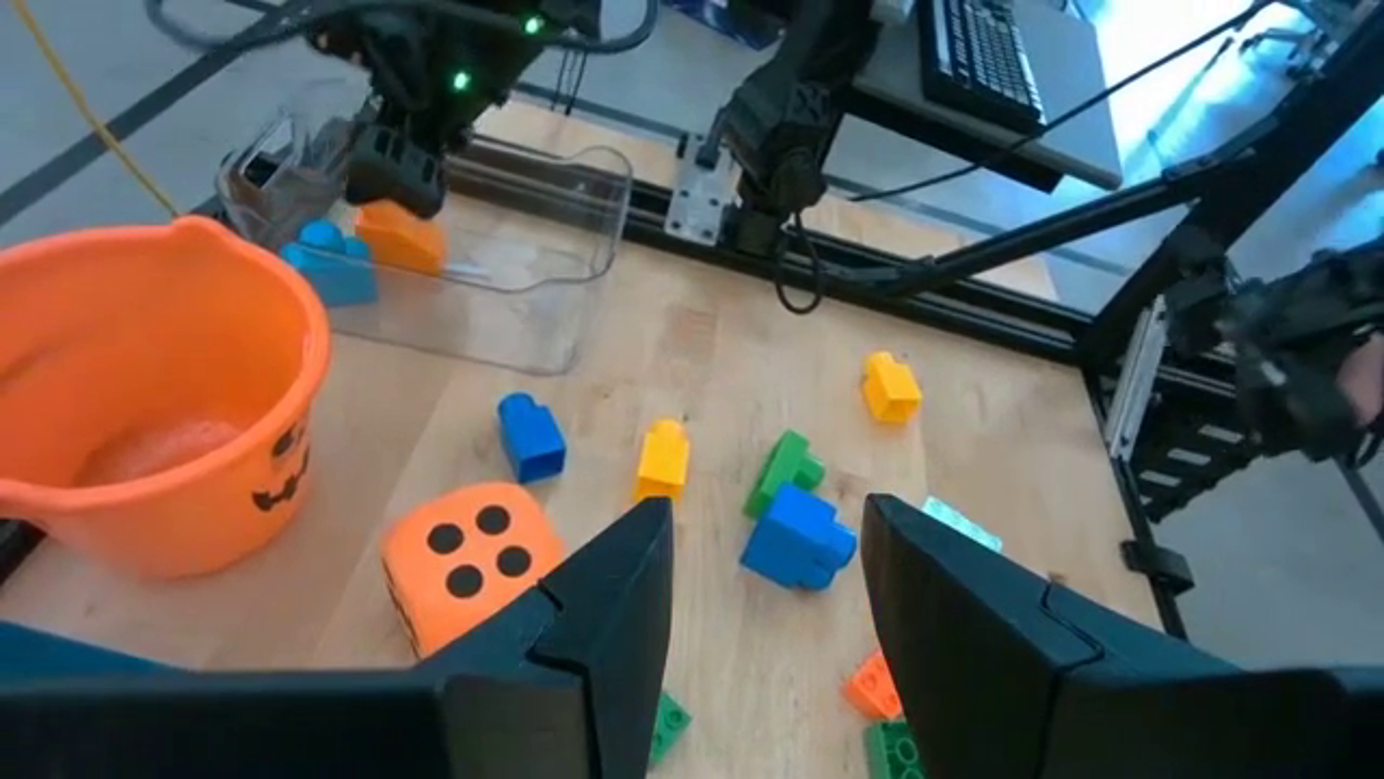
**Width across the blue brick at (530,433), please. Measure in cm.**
about 3.8cm

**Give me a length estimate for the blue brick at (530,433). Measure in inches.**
about 2.3in

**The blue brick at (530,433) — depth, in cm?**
about 45.8cm

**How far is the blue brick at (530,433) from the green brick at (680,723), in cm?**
about 19.9cm

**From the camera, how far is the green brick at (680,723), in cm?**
about 37.6cm

